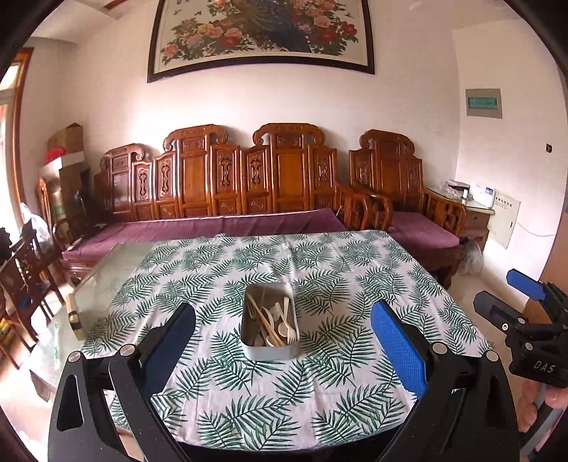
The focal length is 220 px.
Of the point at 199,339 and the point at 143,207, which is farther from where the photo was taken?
the point at 143,207

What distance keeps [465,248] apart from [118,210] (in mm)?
2901

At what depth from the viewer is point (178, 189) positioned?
1469mm

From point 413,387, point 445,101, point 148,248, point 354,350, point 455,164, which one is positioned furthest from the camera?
point 455,164

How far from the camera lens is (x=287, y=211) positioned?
1564 mm

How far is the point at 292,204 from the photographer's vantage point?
1559 mm

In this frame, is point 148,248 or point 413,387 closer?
point 413,387

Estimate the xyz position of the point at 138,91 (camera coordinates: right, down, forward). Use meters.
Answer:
(-1.181, -1.224, 1.167)

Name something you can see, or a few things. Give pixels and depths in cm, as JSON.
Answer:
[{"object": "leaf-print tablecloth", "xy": [320, 391], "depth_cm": 34.5}, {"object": "grey rectangular tin", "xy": [269, 350], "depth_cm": 39.4}]

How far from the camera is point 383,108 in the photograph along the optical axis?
4.555 ft

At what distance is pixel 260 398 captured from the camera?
0.332 meters

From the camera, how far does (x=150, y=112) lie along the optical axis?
126.6cm

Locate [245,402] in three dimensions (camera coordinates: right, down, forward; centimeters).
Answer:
(-7.1, 29.8, 32.2)

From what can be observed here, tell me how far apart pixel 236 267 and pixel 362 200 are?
72.8 cm

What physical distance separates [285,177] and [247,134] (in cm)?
43.1

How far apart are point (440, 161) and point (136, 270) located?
2383 millimetres

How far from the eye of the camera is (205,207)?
151.7 cm

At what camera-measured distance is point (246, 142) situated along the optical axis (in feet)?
4.811
